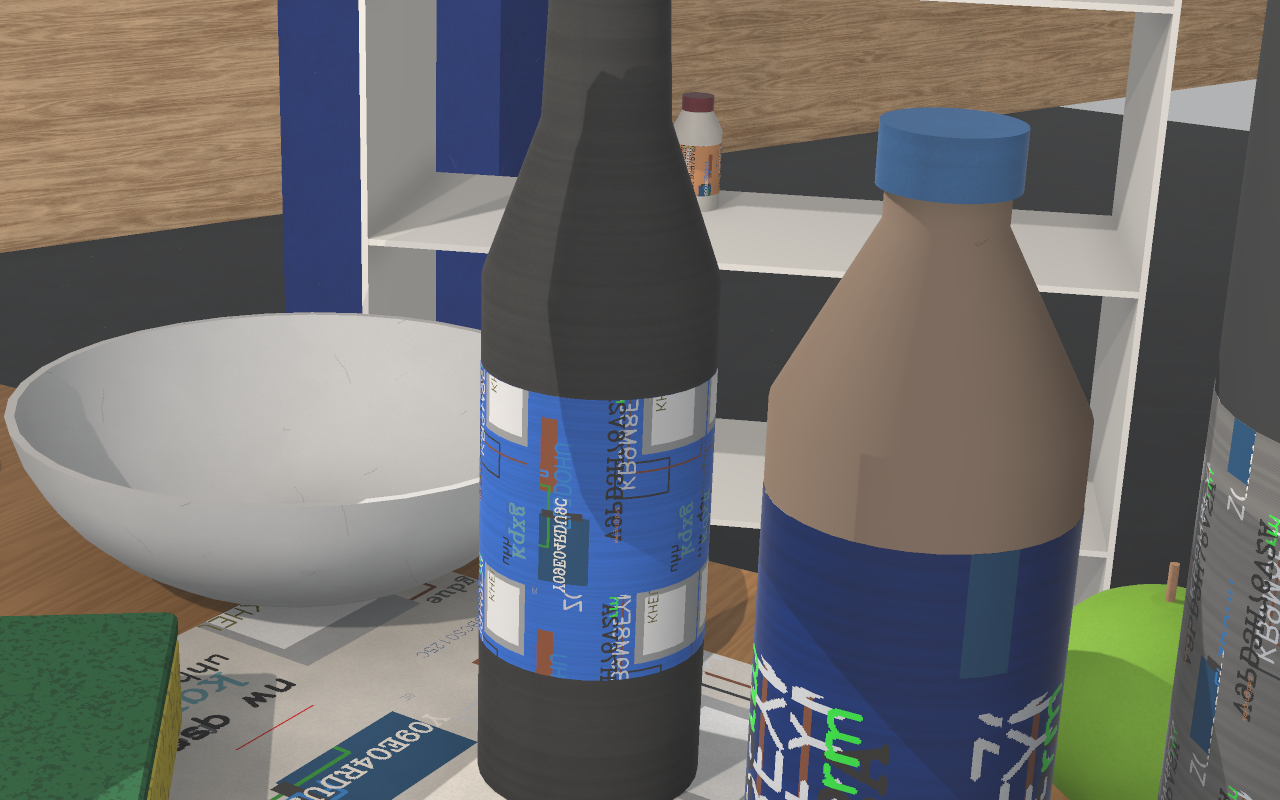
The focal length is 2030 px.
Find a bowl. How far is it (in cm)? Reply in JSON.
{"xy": [266, 444], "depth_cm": 72.6}
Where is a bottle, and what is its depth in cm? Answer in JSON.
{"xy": [922, 499], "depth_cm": 39.6}
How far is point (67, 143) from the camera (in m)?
3.399
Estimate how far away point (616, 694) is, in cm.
51.3
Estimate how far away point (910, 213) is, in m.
0.401
